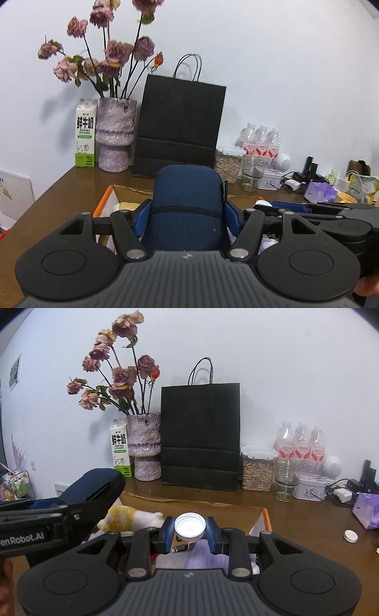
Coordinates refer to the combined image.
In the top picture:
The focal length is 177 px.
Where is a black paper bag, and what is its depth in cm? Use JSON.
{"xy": [179, 127], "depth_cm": 54.7}
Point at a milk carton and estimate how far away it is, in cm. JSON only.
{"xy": [85, 133], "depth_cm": 51.9}
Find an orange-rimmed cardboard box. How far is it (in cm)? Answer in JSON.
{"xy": [104, 203], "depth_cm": 26.8}
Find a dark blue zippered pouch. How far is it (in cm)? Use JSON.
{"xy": [186, 201], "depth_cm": 13.1}
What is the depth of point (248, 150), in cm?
65.1
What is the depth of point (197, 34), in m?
0.554
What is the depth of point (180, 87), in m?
0.517
